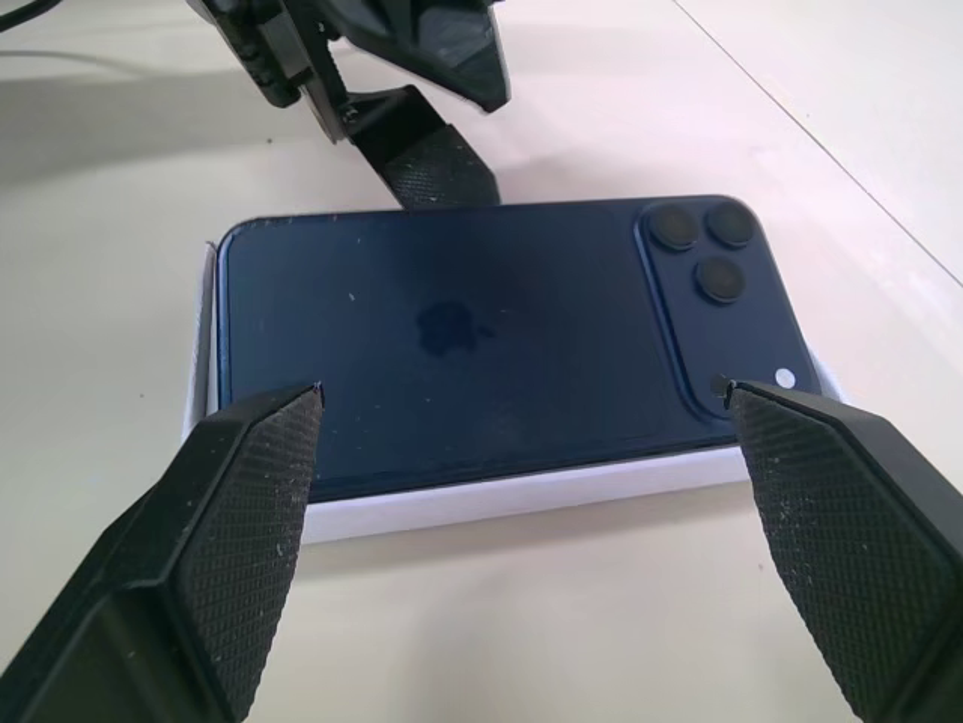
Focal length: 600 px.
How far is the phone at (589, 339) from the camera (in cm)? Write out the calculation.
Actual size ≈ 15.4 cm
Endpoints: (217, 365), (797, 326)
Size in pixels = sqrt((797 - 217)^2 + (365 - 326)^2) = 581 px
Distance = focal length * actual size / size in pixels = 600 * 15.4 / 581 = 15.9 cm
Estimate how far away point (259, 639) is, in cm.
7.2
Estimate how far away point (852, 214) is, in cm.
27.2
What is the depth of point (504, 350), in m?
0.151
